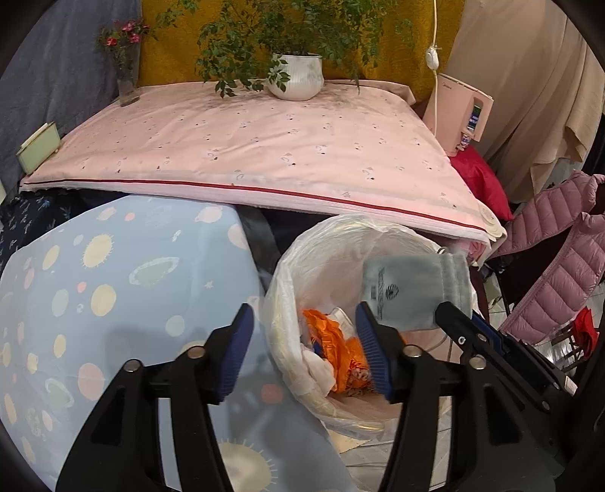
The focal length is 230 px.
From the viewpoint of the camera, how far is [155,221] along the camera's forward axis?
0.291 metres

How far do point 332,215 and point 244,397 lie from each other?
24.2cm

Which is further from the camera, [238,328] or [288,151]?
[288,151]

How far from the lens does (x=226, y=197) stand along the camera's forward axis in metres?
0.309

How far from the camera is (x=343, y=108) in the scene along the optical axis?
1.774ft

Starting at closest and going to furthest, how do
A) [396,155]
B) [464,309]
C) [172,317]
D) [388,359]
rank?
[388,359] < [464,309] < [172,317] < [396,155]

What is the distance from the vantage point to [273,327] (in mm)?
200

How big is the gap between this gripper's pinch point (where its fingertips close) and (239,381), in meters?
0.114

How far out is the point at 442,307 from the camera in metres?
0.136

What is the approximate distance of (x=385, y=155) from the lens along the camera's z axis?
1.294ft

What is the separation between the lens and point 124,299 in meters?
0.211

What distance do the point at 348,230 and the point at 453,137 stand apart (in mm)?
550

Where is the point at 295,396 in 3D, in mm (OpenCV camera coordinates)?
(-7, 128, 170)

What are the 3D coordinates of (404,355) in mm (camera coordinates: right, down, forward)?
(37, 40, 73)

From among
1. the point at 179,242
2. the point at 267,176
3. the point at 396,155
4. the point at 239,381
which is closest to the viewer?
the point at 239,381

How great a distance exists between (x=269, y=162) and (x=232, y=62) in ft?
1.108

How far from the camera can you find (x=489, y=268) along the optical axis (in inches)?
34.44

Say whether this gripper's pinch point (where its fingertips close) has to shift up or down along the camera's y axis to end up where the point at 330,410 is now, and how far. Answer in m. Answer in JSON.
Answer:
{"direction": "down", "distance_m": 0.099}

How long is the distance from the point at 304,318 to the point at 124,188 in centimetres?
38.8

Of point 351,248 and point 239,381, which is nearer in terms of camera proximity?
point 239,381

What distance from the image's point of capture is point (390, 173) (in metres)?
0.347

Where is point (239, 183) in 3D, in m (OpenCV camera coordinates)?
(-0.087, -0.085, 0.302)

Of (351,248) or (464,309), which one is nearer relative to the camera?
(464,309)

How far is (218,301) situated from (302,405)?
0.434 ft

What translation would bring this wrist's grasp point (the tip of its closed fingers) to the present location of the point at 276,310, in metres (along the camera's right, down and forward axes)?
(-0.025, 0.024, 0.078)

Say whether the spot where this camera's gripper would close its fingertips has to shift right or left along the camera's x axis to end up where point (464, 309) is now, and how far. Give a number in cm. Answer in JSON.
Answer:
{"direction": "right", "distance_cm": 11.4}

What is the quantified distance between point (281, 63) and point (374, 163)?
368 millimetres
